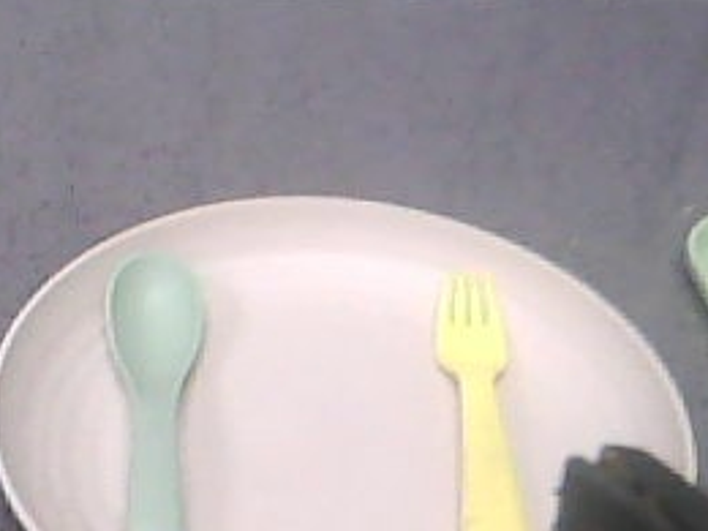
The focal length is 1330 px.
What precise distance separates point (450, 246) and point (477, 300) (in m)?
0.026

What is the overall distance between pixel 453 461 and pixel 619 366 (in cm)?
6.6

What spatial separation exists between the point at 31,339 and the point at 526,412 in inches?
6.73

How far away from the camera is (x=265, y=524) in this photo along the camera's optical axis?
0.423 metres

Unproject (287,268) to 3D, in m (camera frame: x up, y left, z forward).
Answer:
(-0.001, 0.026, 0.512)

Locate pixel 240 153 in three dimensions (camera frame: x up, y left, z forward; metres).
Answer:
(0.051, 0.051, 0.601)

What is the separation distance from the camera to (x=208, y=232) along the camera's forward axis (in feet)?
1.660

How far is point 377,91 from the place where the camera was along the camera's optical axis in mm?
663

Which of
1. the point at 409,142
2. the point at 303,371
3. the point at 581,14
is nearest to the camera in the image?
the point at 303,371

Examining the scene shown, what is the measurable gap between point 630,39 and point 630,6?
4.5 cm

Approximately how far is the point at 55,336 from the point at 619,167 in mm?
285

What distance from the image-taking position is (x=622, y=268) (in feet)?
1.811

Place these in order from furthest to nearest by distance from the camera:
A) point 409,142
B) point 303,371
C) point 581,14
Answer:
point 581,14 > point 409,142 > point 303,371

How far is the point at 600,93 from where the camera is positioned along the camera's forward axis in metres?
0.679

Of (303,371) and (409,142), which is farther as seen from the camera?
(409,142)

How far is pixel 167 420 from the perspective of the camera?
43.9 centimetres

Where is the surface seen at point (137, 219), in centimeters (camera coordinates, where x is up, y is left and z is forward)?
(1.9, 9.0, 55.2)

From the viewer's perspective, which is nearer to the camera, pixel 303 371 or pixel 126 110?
pixel 303 371

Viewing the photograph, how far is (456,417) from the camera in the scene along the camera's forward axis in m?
0.466

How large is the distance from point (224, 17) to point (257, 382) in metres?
0.305

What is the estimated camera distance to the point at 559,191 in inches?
23.51

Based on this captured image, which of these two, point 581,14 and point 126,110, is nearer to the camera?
point 126,110

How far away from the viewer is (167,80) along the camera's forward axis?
2.144 feet
